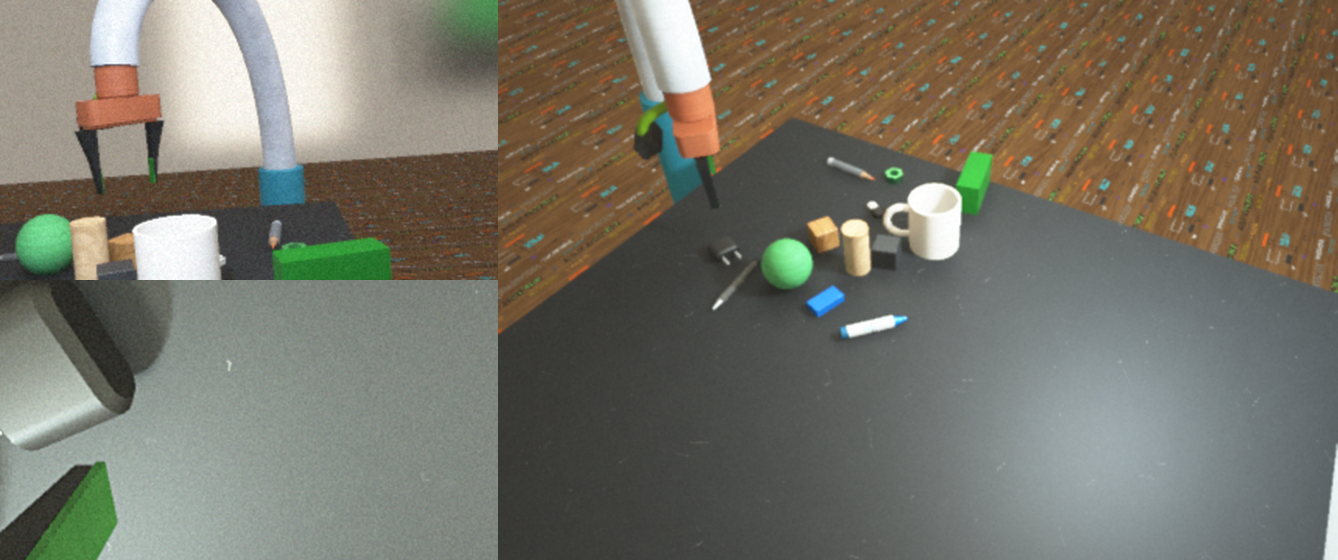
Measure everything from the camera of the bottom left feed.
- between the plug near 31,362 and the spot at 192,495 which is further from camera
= spot at 192,495
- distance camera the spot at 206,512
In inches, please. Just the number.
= 7.1
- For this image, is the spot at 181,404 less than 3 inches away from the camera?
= No.
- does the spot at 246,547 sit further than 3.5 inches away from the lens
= Yes.
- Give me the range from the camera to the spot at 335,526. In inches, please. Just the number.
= 7.0
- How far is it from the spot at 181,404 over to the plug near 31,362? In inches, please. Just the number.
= 1.5
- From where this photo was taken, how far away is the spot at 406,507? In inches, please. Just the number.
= 6.7
